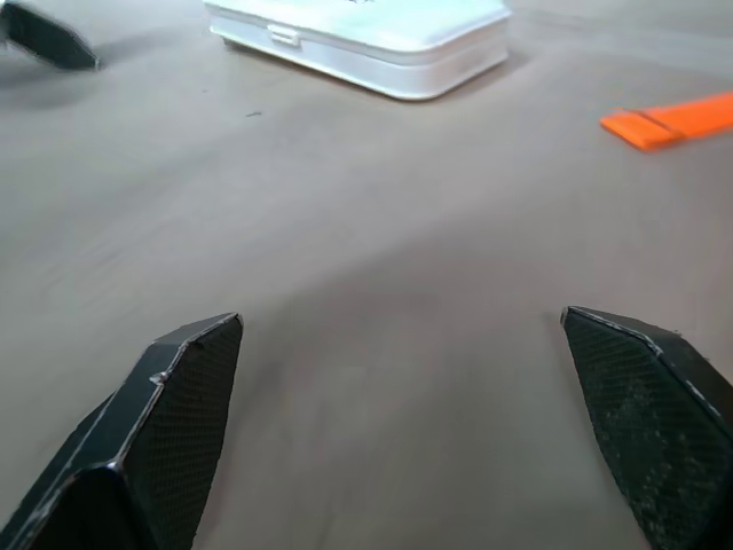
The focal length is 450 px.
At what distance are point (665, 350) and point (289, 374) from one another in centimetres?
7.6

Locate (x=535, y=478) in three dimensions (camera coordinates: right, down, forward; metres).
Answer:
(0.033, 0.039, 0.085)

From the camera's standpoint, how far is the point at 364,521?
0.269 ft

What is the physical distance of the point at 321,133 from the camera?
0.666 feet

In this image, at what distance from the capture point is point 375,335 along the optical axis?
4.45 inches

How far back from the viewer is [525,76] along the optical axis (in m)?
0.227

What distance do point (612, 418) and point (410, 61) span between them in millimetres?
166

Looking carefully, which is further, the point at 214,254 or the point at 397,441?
the point at 214,254

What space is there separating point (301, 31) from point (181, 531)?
225 millimetres

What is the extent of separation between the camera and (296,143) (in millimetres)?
196

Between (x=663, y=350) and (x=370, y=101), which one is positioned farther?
(x=370, y=101)

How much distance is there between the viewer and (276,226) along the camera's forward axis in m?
0.151

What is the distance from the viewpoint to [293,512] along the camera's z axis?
8.4cm

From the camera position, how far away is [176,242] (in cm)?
14.7

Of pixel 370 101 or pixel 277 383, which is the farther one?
pixel 370 101

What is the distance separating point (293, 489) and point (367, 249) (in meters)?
0.072

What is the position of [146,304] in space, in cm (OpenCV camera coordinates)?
(-6.1, 0.8, 12.8)

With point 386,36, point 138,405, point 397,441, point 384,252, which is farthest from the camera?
point 386,36

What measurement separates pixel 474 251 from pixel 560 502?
69mm

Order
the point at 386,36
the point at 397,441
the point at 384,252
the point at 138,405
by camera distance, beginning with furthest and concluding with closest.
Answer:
the point at 386,36 > the point at 384,252 > the point at 397,441 > the point at 138,405

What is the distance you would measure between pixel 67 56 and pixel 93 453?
29.9 cm

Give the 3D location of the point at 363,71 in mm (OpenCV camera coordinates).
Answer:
(2, -96, 212)

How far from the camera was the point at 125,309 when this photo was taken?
12.7 cm
